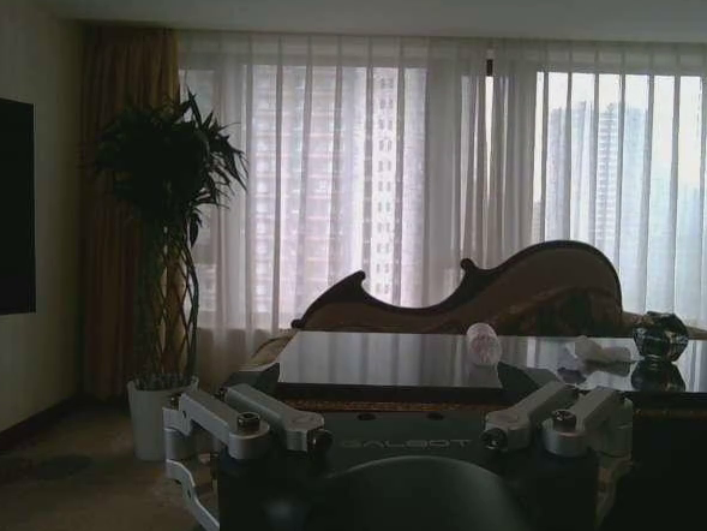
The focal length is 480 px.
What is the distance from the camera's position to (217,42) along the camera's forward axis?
115.36 inches

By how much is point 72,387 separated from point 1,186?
4.552 ft

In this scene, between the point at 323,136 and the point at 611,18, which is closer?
the point at 611,18

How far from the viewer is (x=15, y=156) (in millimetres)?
2029

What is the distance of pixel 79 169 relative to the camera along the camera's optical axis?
2.835 m

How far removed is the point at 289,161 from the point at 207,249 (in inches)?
30.33

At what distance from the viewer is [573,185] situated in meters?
2.955

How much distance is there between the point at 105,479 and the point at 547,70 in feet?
10.776

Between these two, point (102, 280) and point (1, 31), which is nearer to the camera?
point (1, 31)

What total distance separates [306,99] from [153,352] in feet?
5.675

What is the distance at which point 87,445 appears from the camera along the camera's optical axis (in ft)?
7.835

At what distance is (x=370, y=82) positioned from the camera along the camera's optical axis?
292.0cm

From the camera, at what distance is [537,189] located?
296.3 cm

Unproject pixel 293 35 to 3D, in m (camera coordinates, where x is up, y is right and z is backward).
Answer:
(1.436, -0.374, -2.917)

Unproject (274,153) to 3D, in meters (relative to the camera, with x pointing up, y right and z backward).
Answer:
(0.707, -0.496, -2.958)

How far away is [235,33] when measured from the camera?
2.921m

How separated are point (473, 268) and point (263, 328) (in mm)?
1392

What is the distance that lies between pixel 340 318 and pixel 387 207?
0.920 meters

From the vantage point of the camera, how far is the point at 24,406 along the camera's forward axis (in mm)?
2473

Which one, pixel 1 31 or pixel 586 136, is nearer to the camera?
pixel 1 31

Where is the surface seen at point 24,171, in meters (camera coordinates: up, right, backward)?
(0.412, -1.434, -2.064)
